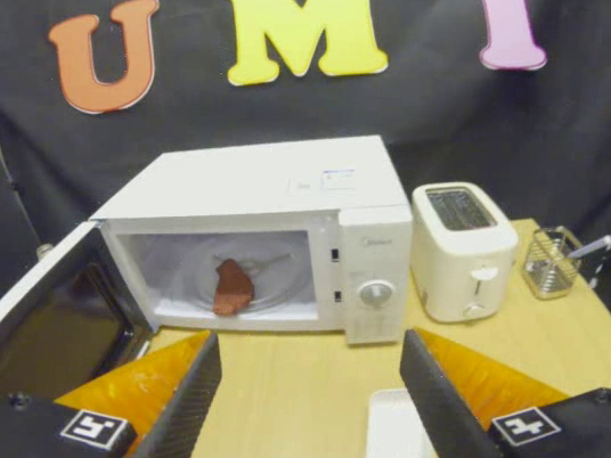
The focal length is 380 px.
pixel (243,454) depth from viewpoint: 362 millimeters
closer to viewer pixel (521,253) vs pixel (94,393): Pixel (94,393)
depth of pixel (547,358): 431 millimeters
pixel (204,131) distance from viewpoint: 823 millimeters
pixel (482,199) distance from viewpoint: 586 millimeters
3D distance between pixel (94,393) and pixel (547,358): 573 millimeters
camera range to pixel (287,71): 757 millimeters
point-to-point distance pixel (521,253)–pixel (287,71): 686 millimeters
